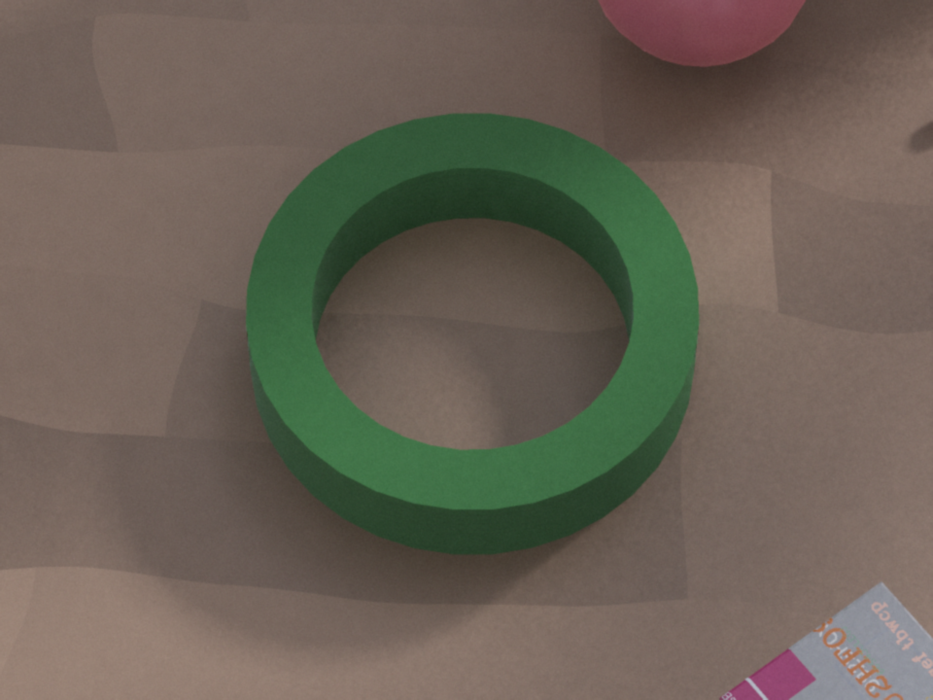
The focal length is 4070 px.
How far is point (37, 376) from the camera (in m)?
0.98
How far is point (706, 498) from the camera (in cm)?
96.1
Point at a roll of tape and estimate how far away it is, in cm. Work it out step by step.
Location: (472, 185)
Endpoints: (247, 333), (697, 333)
Span in pixels = 697 - 247 = 450 px
Physical span ≈ 10.6 cm
Depth = focal length × physical span / span in pixels = 4070 × 10.6 / 450 = 95.9 cm
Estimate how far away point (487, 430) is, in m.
0.97
